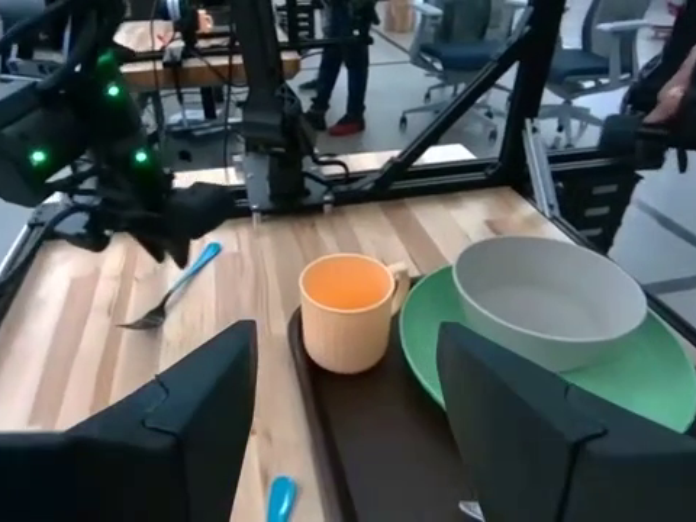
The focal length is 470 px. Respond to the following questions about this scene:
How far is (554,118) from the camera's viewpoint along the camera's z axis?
306.8cm

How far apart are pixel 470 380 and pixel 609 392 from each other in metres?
0.413

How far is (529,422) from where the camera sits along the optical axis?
0.073m

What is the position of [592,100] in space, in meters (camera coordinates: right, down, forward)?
(1.545, -1.018, 3.095)

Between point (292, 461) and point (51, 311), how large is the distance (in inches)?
13.74

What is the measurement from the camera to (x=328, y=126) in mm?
3266

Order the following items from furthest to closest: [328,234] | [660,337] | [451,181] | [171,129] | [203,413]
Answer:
1. [171,129]
2. [451,181]
3. [328,234]
4. [660,337]
5. [203,413]

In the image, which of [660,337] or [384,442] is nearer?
[384,442]

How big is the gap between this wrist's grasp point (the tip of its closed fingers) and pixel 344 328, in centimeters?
30.2

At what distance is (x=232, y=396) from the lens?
0.081m

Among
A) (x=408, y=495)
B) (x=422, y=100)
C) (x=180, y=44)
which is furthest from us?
(x=422, y=100)

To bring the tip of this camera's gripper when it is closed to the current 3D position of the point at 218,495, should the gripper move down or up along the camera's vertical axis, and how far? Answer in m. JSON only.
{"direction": "down", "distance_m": 0.019}

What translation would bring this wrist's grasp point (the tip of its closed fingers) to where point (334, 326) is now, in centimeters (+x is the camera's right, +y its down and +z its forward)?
(-1.4, 3.7, 30.1)

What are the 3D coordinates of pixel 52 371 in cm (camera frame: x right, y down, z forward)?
(-30.0, 11.3, 45.2)

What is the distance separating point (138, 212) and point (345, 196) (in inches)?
14.74

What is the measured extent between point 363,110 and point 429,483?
10.475ft

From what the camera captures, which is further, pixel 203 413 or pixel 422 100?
pixel 422 100

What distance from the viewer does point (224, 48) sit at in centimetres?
156.7

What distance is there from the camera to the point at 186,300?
0.545 m

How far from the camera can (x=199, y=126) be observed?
2.531 m

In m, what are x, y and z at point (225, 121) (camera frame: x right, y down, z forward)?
(-0.678, -0.773, 2.552)

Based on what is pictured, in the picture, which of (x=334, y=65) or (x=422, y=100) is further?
(x=422, y=100)

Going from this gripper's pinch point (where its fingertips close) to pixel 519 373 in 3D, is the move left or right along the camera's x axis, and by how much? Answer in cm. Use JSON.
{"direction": "right", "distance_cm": 2.7}

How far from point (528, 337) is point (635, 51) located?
2.965m

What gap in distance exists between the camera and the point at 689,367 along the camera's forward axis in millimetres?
420

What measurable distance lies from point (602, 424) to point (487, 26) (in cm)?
330.8

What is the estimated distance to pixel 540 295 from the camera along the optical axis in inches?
21.25
